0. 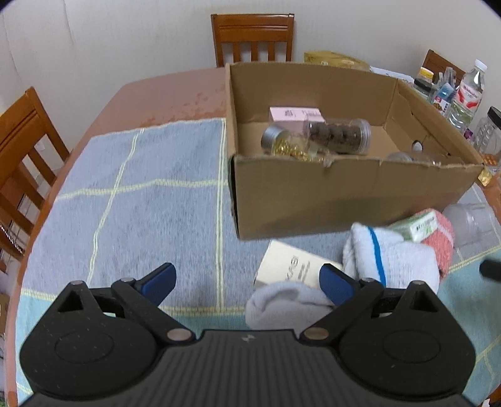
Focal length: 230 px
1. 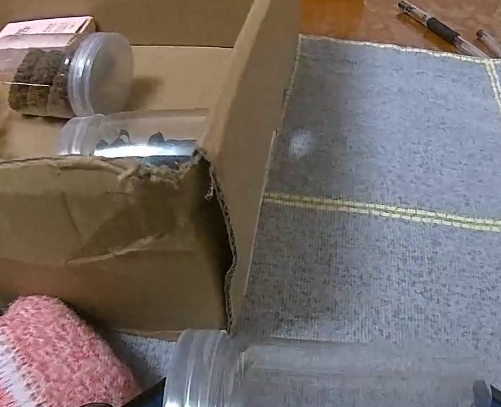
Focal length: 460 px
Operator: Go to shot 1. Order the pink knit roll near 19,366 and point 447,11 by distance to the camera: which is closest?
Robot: the pink knit roll near 19,366
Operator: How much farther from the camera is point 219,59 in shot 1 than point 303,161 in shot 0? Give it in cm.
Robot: 16.2 centimeters
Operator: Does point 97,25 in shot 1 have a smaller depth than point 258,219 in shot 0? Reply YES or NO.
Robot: NO
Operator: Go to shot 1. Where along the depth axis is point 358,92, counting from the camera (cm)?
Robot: around 28.4 centimeters
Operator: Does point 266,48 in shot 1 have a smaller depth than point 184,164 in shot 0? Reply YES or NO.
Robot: YES
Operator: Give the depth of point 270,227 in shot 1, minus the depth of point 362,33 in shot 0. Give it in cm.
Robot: -64.3 centimeters
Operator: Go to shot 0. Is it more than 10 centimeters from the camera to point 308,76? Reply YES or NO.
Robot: YES
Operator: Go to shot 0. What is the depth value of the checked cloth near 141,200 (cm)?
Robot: around 26.1 centimeters
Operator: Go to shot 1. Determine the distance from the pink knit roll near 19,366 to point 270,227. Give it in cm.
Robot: around 12.7 centimeters
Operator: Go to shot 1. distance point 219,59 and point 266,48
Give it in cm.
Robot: around 16.8 centimeters
